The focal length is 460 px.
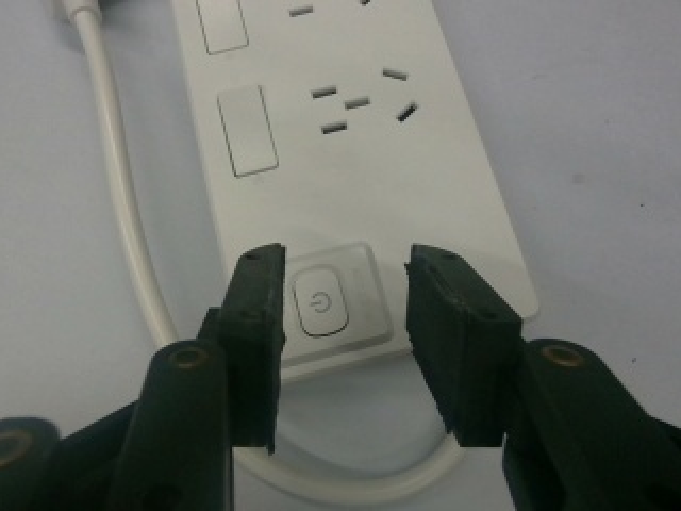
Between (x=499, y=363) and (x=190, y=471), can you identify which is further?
(x=499, y=363)

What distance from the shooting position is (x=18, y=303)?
0.150 m

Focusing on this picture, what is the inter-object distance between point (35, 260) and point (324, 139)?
0.109 meters

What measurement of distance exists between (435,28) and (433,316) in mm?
104

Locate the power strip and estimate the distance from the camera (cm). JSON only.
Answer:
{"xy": [356, 128], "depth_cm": 14.1}

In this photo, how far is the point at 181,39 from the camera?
14.7 centimetres

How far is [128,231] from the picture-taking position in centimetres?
13.1

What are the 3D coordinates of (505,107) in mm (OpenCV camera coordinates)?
(59, -53, 171)

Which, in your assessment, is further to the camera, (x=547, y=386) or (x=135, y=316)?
(x=135, y=316)

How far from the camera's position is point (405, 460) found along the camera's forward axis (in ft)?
0.474

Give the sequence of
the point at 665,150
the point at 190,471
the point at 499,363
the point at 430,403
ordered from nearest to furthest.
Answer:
the point at 190,471 < the point at 499,363 < the point at 430,403 < the point at 665,150

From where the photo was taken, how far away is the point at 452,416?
8.0cm

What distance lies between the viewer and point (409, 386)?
0.490 ft

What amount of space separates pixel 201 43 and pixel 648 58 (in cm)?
16.1

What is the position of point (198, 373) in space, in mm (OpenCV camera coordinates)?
(-20, 17, 65)

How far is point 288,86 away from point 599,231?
4.50 inches

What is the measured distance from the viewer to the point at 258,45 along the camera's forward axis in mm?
146

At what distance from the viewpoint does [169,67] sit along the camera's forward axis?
171mm
